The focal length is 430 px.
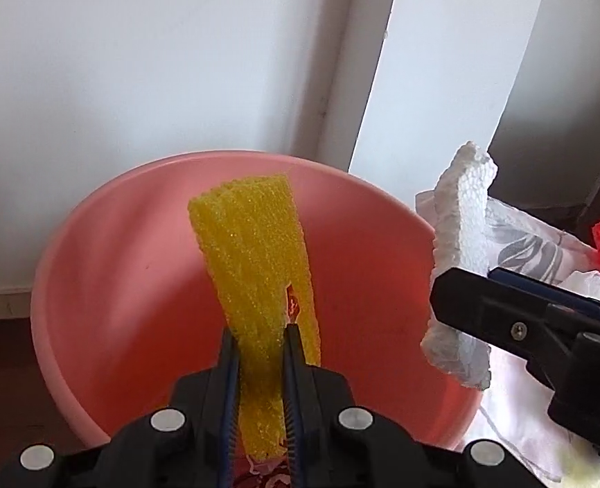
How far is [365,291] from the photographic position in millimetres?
292

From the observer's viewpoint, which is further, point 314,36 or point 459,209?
point 314,36

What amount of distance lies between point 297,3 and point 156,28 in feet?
0.631

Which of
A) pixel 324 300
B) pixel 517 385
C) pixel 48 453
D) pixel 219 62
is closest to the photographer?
pixel 48 453

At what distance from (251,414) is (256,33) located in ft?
1.743

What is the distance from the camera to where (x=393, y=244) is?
26.9 cm

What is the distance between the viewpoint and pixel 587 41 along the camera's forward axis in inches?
35.03

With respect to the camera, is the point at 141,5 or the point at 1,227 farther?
the point at 1,227

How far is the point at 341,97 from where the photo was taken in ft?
1.953

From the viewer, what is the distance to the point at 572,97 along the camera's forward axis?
1015 millimetres

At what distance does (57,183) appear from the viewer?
1.843 feet

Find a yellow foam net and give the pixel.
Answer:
(256, 259)

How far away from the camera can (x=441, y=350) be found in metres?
0.138

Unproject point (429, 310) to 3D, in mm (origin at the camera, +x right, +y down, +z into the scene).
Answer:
(77, 40, 245)

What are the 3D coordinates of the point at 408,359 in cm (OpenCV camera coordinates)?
(6.8, 7.1, 25.3)

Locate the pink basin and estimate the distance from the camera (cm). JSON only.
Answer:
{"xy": [99, 288], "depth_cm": 22.6}

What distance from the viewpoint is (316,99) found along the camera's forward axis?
0.634 meters

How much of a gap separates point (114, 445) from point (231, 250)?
5.6 cm

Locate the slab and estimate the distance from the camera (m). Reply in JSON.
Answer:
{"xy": [462, 212], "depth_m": 0.155}

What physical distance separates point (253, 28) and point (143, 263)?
0.398 m
